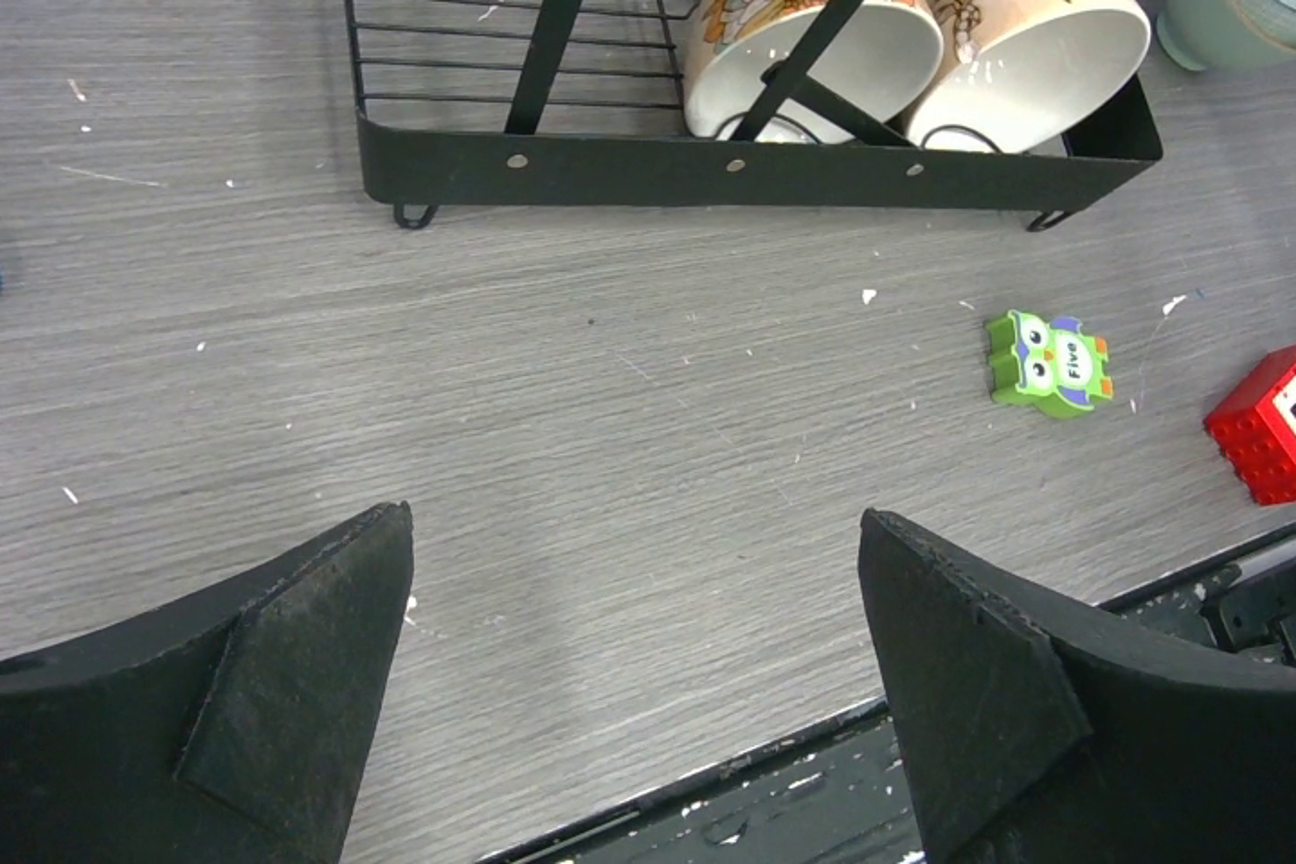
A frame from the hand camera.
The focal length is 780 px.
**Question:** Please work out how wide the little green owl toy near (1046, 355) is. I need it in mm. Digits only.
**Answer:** 51

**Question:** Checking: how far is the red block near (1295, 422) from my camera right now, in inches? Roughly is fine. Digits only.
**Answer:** 18

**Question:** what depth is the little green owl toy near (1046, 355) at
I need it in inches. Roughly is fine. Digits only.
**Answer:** 17

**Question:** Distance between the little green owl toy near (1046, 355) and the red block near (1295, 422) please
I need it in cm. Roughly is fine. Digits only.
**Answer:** 17

